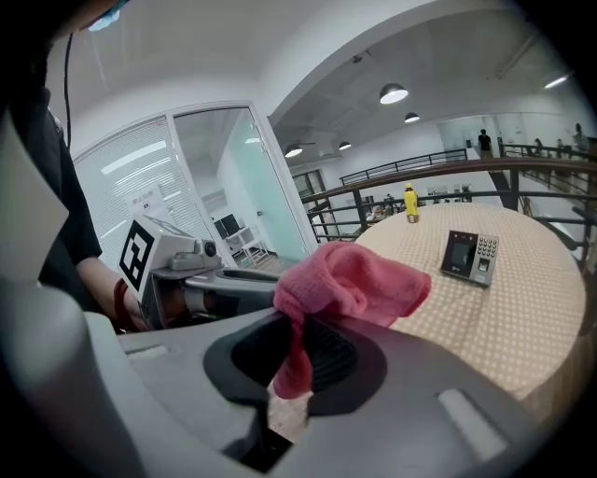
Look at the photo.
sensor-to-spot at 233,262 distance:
1.41 m.
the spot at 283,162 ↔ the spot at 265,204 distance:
0.81 m.
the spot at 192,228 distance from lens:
1.16 m.
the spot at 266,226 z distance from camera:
2.70 m.
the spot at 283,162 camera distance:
1.71 m.
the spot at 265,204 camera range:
2.30 m.
